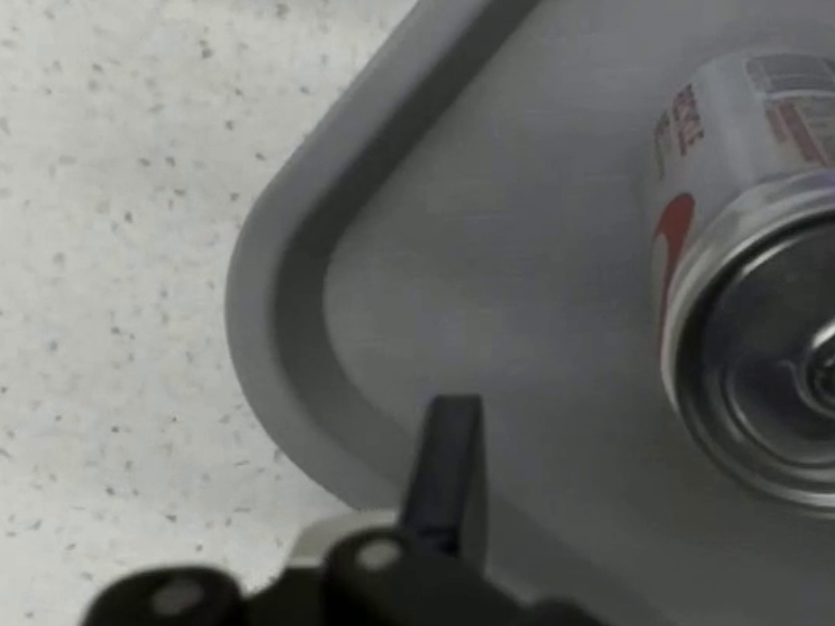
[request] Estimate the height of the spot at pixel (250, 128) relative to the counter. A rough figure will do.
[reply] 0.00m
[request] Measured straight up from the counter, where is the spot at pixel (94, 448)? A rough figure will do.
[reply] 0.00m
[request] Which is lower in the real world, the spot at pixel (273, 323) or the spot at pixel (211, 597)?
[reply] the spot at pixel (273, 323)
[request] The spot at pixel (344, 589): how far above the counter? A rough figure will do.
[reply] 0.17m
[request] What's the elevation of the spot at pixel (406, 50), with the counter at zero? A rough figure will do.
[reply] 0.02m
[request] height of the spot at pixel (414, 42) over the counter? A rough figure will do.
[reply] 0.02m
